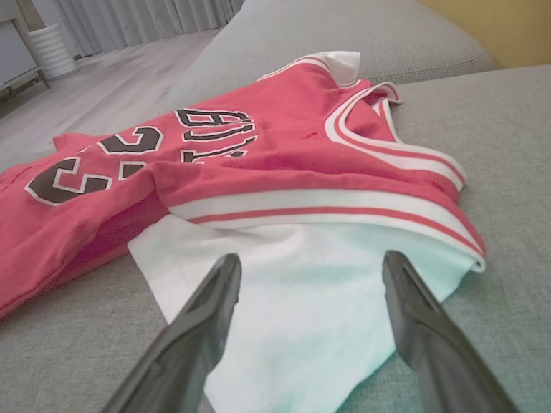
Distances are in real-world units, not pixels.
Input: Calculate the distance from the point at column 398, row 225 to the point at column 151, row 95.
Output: The point at column 398, row 225 and the point at column 151, row 95 are 209.0cm apart.
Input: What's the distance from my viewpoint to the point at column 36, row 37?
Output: From the lens, the point at column 36, row 37 is about 286.1cm away.
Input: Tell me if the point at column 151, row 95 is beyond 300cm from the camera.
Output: No.
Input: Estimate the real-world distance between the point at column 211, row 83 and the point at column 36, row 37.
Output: Taking depth into account, the point at column 211, row 83 and the point at column 36, row 37 are 302.4cm apart.
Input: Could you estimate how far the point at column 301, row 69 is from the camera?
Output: The camera's distance to the point at column 301, row 69 comes out to 34.0cm.
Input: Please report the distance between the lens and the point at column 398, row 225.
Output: From the viewpoint of this photo, the point at column 398, row 225 is 15.1cm away.
